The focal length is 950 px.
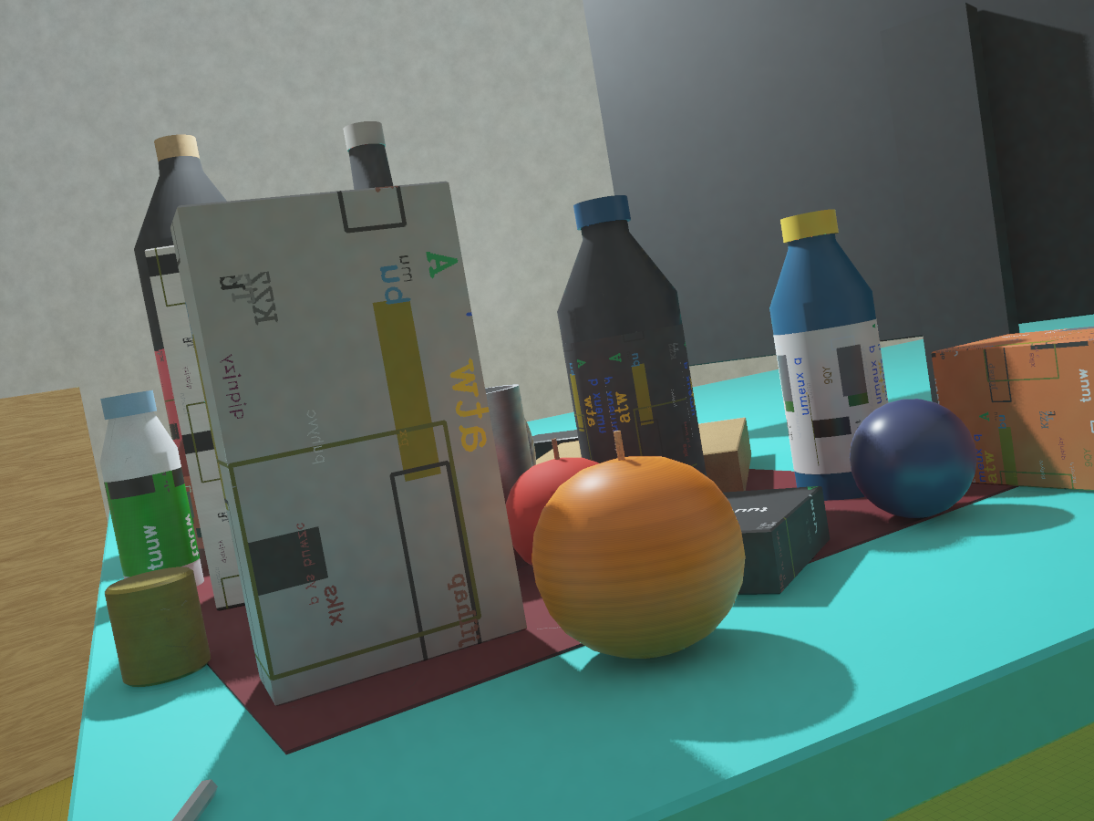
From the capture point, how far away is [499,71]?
3.737 m

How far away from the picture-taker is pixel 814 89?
0.702 metres

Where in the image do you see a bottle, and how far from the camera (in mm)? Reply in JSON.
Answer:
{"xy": [146, 489], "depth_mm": 569}

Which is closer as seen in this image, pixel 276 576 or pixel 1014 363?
pixel 276 576

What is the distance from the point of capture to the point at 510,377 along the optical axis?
3.822 metres

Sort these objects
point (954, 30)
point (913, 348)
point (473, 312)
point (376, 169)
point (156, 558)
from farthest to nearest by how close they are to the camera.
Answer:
point (473, 312) → point (913, 348) → point (376, 169) → point (954, 30) → point (156, 558)

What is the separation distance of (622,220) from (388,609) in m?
0.257

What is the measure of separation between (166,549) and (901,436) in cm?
42.1

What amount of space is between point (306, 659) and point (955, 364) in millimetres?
359

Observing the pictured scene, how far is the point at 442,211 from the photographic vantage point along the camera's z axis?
14.56 inches

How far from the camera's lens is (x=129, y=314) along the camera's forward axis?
12.302ft

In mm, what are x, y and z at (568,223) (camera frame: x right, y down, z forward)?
(85, -741, 3788)

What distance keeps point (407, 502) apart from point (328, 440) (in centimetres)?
3.9

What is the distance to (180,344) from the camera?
50.1 centimetres

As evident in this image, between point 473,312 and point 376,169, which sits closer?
point 376,169

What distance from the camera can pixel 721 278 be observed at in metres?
0.777

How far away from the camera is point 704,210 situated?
2.548 ft

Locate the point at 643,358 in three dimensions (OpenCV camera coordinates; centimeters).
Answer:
(5.0, -2.7, 49.8)
